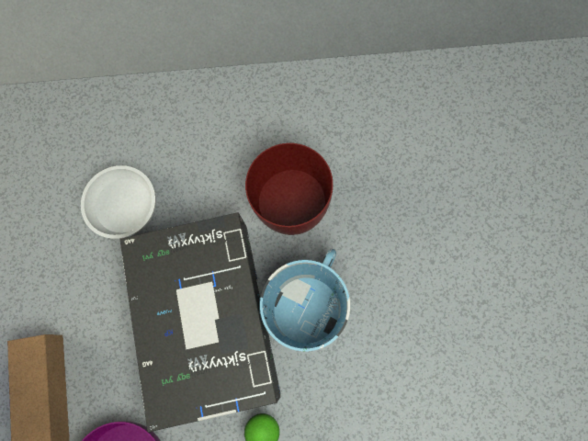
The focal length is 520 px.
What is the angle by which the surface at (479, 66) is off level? 0 deg
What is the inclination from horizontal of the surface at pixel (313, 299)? 0 deg
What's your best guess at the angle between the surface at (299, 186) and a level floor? 0 deg
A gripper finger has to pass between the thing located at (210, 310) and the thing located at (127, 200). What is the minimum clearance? 16 millimeters
